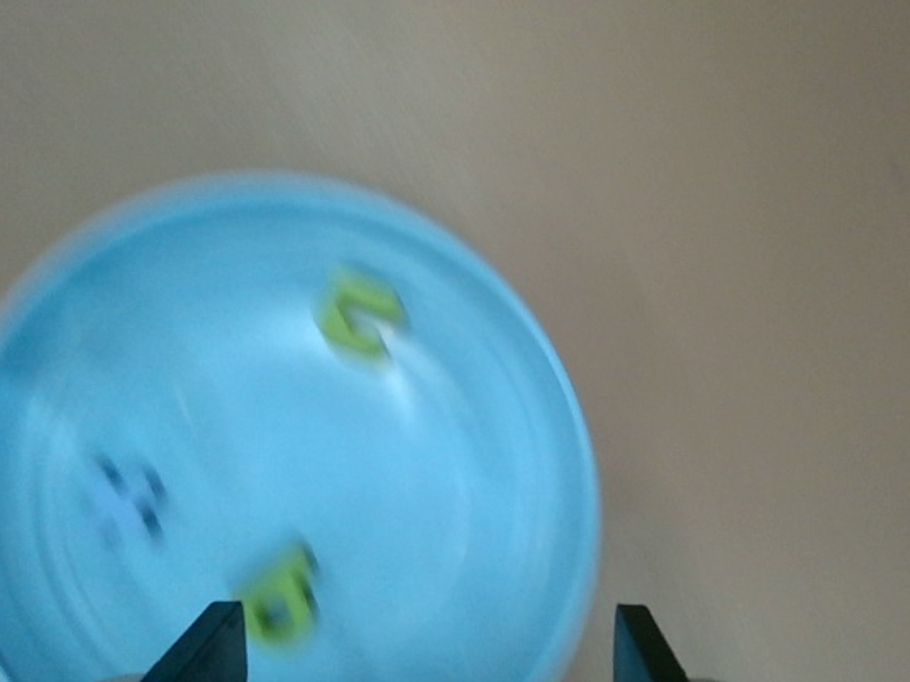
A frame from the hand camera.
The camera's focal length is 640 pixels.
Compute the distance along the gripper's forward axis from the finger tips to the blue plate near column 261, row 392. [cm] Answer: 5.3 centimetres
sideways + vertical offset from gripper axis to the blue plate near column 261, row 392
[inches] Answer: Left by 2.3 inches; up by 2.4 inches
